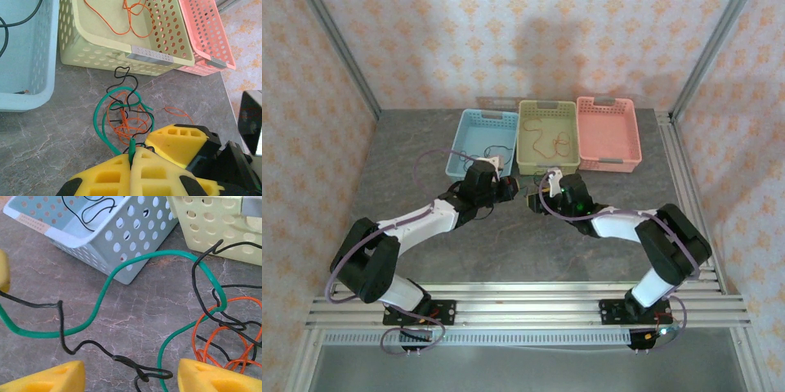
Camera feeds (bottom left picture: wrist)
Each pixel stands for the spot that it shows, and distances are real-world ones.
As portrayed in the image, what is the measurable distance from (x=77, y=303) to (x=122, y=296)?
0.203 ft

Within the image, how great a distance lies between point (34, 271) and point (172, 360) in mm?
262

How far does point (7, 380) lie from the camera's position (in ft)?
0.75

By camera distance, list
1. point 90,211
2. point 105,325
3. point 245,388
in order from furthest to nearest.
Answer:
point 90,211
point 105,325
point 245,388

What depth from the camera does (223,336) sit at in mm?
157

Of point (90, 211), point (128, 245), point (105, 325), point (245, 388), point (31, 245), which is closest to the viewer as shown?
point (245, 388)

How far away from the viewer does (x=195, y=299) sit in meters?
0.18

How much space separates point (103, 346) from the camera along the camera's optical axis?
19.7 cm

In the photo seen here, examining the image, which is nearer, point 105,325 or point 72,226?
point 105,325

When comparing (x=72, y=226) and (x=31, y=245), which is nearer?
(x=72, y=226)

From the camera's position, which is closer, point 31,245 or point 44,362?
point 44,362

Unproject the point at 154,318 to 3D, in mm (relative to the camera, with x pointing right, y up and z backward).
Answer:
(23, -24, -189)

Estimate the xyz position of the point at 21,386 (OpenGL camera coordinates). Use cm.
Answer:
(-3.9, -3.3, -6.9)

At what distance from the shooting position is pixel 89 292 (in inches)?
9.52

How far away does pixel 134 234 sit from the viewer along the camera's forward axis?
184mm

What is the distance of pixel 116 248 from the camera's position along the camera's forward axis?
17.7cm

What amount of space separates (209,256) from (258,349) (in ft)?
0.32

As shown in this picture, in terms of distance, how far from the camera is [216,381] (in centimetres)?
7.0

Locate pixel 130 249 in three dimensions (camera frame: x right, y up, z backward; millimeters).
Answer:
(-1, 43, -190)

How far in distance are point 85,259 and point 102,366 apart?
0.403 ft

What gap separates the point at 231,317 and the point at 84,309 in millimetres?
155

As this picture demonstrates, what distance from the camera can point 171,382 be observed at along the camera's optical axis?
156 millimetres

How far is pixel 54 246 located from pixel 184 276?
23.2 centimetres
